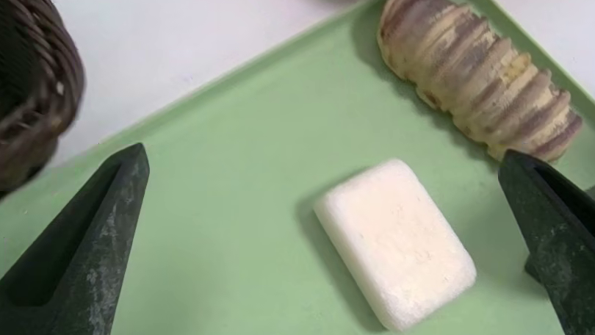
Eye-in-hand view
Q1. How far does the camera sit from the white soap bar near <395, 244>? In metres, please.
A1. The depth is 0.261 metres.

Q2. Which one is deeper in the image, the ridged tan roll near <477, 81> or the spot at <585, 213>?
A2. It would be the ridged tan roll near <477, 81>.

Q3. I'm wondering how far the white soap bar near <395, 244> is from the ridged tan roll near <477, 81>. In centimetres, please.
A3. Best guess: 11.8 centimetres.

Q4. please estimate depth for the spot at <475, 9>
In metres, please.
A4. That's 0.374 metres.

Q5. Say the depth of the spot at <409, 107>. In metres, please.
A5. 0.329 metres or so.

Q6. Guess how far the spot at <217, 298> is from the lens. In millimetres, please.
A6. About 263 millimetres.

